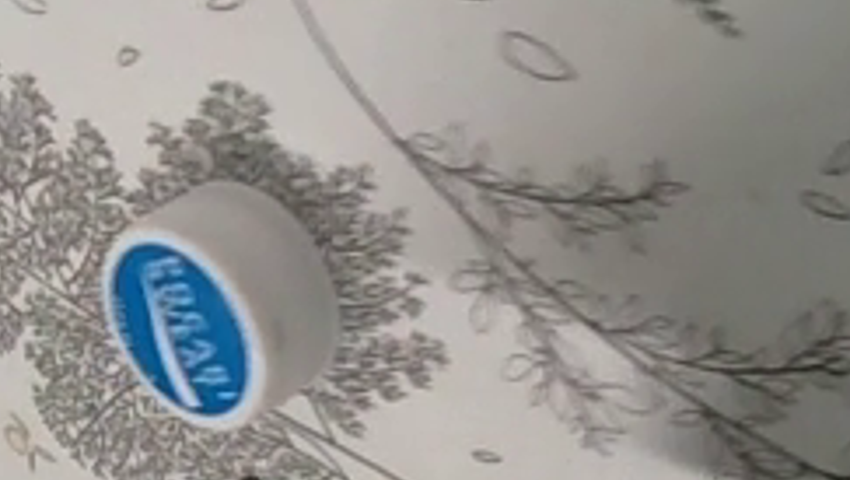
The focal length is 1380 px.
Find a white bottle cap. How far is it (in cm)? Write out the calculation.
Pixel: (222, 306)
Opposite edges: (158, 209), (286, 401)
Span in the image = sqrt((286 - 158)**2 + (401 - 209)**2) = 231 px
True span ~ 2.9 cm
Depth = focal length * true span / span in the image = 1380 * 2.9 / 231 = 17.3 cm
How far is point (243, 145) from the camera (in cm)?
17.6
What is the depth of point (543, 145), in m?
0.148
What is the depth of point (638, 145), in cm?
14.0
